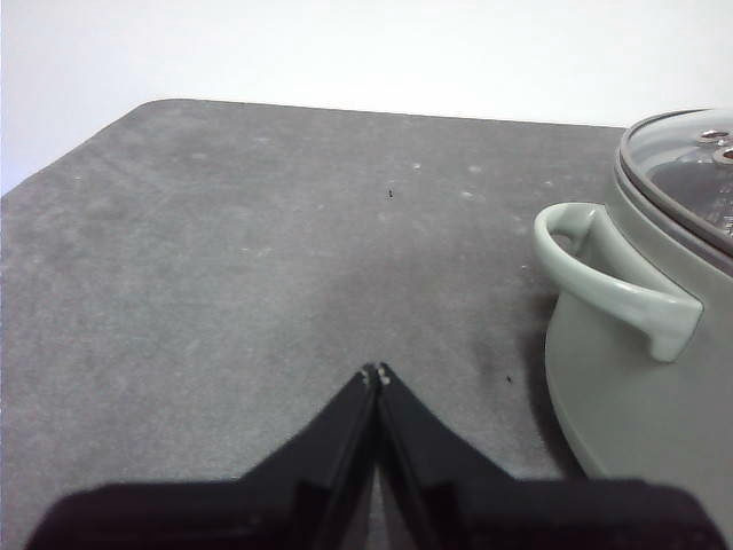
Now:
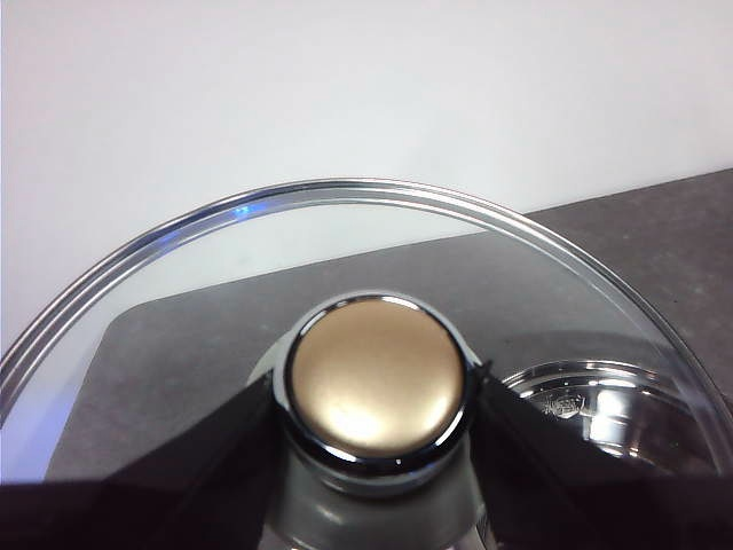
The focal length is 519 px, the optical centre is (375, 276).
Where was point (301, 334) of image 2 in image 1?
moved
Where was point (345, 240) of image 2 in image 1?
[437, 89]
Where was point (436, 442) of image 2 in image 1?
moved
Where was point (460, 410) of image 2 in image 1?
on the gripper
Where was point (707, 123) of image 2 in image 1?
out of view
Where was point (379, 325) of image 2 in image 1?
out of view
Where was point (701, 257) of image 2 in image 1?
out of view
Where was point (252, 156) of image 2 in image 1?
out of view
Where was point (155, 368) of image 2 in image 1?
[182, 142]
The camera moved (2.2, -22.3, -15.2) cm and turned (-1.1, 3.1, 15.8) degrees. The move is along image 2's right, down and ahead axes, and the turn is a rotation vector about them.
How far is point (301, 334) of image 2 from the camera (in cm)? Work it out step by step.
In image 1: it moved, so can't triangulate
Depth ≈ 11.2 cm
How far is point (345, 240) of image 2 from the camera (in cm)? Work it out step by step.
In image 1: (437, 89)
Lens distortion: small
Corrected for the turn = (437, 89) rotated by (1.1, -3.1, -15.8) degrees = (355, 72)
Parallax in y = 72 − 240 = -168 px
Pixels from centre = 72 − 276 = -204 px
Depth = (focal length × move down − pixels from centre × move ahead) / parallax = (519 × (-22.3) − (-204) × (-15.2)) / (-168) = (-11573.7 − 3100.8) / (-168) = -14674.5 / (-168) = 87.3 cm
